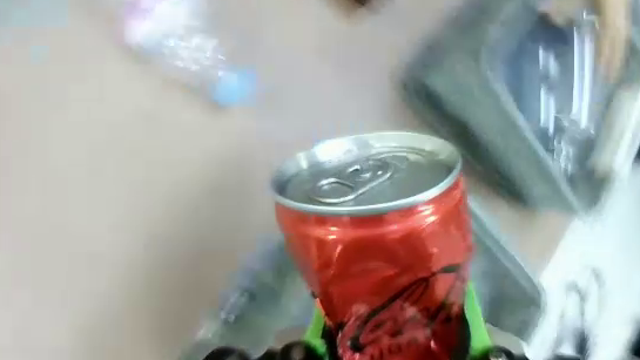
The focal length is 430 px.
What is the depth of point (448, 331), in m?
0.13
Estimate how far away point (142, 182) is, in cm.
30.6
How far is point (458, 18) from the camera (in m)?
0.41
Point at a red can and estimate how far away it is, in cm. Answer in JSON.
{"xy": [372, 206], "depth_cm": 11.1}
